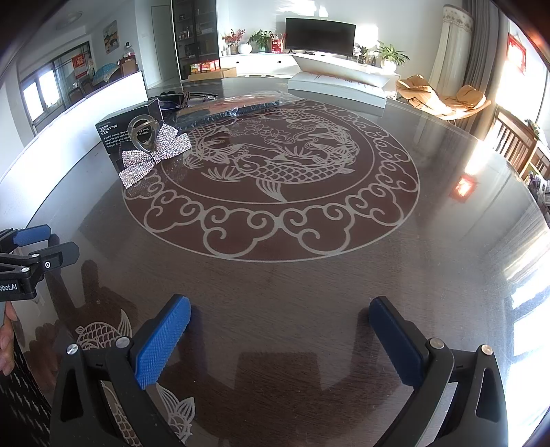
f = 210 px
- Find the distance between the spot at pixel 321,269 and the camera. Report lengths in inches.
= 4.9
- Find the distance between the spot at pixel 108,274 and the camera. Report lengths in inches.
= 4.6
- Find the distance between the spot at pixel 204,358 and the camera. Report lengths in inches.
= 3.6
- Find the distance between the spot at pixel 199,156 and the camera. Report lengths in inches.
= 7.8
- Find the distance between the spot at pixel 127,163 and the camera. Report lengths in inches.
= 6.5
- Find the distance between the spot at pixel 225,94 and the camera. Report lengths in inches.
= 13.7
